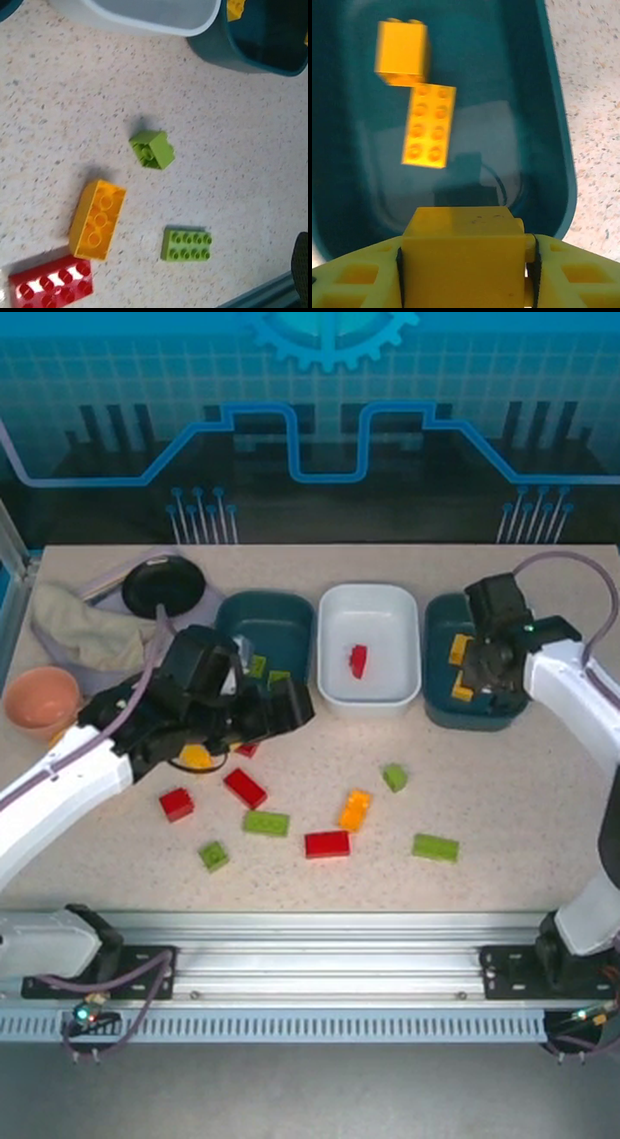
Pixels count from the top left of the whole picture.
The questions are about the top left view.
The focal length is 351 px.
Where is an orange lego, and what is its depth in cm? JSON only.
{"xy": [98, 218], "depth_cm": 29.7}
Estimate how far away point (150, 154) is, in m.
0.33
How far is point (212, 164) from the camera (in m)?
0.41
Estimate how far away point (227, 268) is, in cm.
42.5
